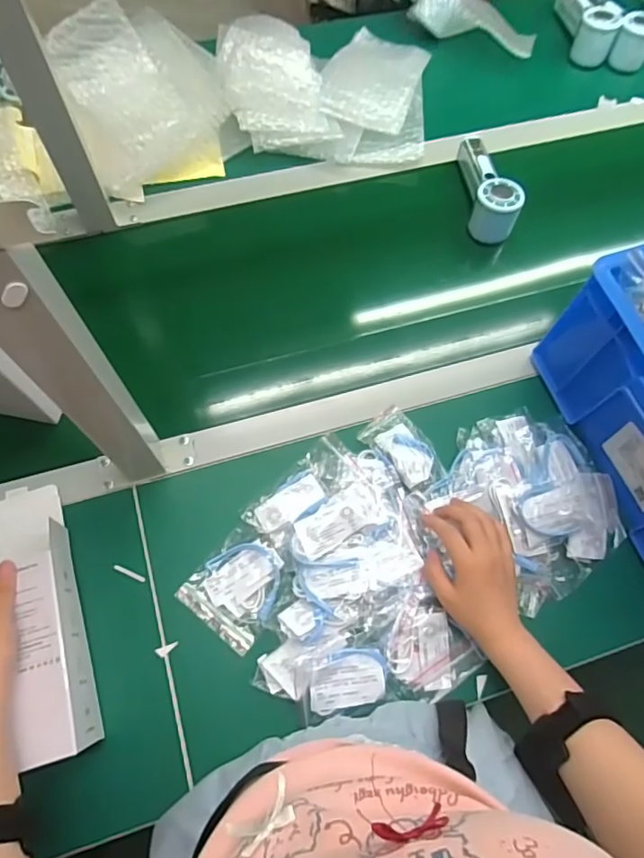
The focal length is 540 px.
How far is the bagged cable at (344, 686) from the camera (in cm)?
48.7
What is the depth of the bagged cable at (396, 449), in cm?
57.7
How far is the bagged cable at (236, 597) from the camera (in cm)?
52.5
